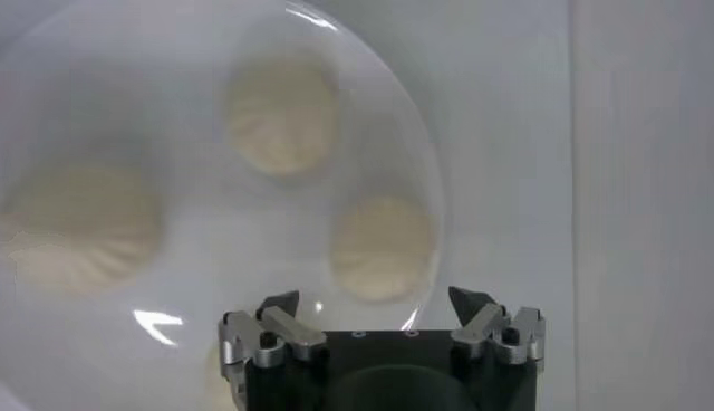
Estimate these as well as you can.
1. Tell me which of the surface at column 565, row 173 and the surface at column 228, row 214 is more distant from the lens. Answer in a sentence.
Between the surface at column 565, row 173 and the surface at column 228, row 214, the one lying at greater depth is the surface at column 565, row 173.
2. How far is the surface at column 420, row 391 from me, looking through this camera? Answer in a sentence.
Along the camera's viewing axis, the surface at column 420, row 391 is 12.6 cm out.
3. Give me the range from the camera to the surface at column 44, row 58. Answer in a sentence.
Measured from the camera, the surface at column 44, row 58 is 21.4 cm away.
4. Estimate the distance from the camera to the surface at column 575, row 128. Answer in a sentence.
Relative to the camera, the surface at column 575, row 128 sits at a depth of 37.1 cm.
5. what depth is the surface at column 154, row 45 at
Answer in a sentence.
The distance between the lens and the surface at column 154, row 45 is 23.8 cm.
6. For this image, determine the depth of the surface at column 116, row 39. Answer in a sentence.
The distance between the lens and the surface at column 116, row 39 is 22.8 cm.
